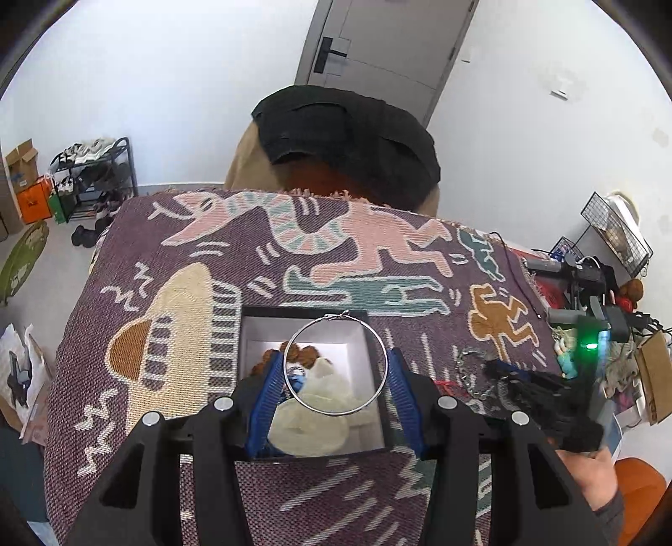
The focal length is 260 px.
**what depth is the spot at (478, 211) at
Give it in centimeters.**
109.5 cm

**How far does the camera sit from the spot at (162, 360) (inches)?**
7.6 in

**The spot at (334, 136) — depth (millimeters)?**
482 mm

